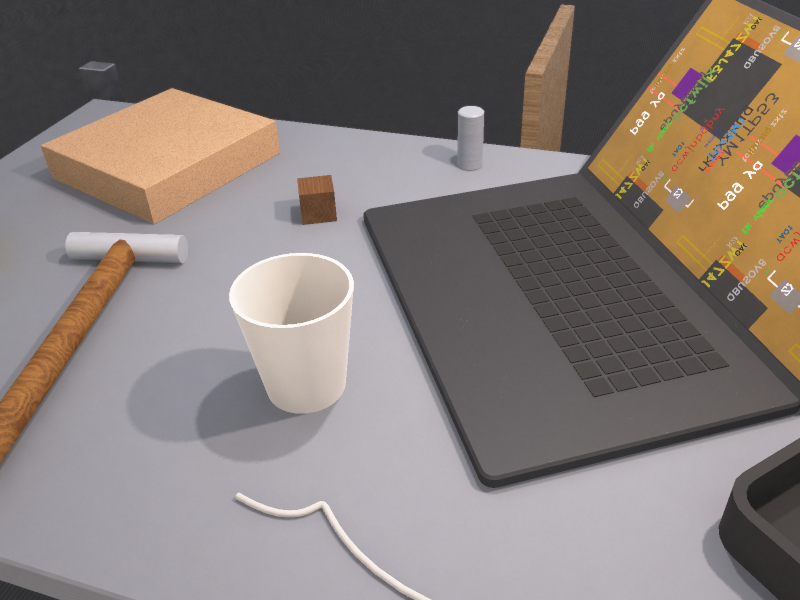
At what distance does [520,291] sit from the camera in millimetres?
659

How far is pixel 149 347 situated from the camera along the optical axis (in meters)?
0.64

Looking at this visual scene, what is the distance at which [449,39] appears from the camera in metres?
3.92

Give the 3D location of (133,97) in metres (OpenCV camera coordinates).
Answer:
(-1.206, -0.916, 3.466)

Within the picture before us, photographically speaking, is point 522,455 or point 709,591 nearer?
point 709,591

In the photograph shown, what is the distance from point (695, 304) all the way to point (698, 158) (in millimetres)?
143

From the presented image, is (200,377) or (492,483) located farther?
(200,377)

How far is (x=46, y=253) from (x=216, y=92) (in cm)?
290.9

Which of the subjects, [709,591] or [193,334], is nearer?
[709,591]

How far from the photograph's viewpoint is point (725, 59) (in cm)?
69.7

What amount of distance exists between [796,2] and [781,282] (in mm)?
4369

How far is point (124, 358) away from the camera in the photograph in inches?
24.65

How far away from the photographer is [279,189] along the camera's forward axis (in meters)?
0.84

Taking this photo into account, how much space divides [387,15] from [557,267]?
3.90m

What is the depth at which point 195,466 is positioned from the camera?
1.750 feet

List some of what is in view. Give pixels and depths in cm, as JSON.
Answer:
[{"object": "cup", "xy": [300, 350], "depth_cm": 51.9}]

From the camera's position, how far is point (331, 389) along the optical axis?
0.56m

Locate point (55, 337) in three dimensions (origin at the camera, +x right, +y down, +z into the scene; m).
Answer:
(-0.275, 0.030, 0.610)
